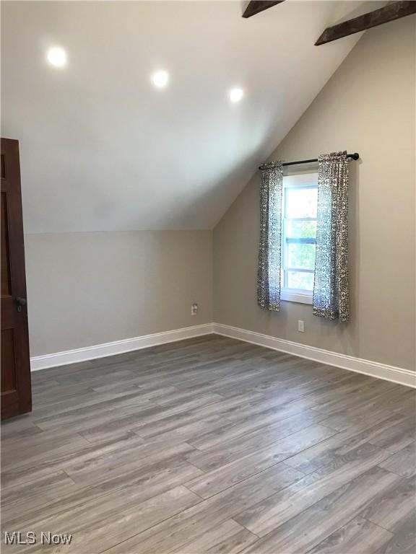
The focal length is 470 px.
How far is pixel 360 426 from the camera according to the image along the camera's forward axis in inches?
132

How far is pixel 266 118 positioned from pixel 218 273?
82.6 inches

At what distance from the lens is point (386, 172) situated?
4148 millimetres

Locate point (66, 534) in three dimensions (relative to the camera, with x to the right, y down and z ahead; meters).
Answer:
(-0.67, 1.22, 2.24)

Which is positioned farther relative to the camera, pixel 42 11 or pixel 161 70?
pixel 161 70

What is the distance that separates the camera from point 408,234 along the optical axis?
405 cm

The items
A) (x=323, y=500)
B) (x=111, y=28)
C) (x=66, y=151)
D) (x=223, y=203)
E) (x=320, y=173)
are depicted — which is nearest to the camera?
(x=323, y=500)

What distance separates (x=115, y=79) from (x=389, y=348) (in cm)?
320

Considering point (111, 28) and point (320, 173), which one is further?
point (320, 173)

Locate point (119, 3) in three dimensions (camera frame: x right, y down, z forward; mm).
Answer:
(-552, -1709, 2959)

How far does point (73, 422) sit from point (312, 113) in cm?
359

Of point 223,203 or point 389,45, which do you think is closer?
point 389,45

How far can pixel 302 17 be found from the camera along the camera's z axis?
12.1 ft

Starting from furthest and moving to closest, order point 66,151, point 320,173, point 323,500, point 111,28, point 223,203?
point 223,203 > point 320,173 > point 66,151 > point 111,28 > point 323,500

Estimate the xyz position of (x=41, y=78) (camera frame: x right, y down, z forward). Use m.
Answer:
(-1.12, -1.33, 3.19)

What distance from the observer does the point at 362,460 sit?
2.89 metres

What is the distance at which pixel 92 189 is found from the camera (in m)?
4.36

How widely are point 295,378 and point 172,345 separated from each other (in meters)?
1.69

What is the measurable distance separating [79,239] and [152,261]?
0.92 meters

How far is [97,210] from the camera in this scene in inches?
183

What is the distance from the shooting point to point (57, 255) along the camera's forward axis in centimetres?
468

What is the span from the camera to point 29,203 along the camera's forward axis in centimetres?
413

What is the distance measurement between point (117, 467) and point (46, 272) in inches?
93.6
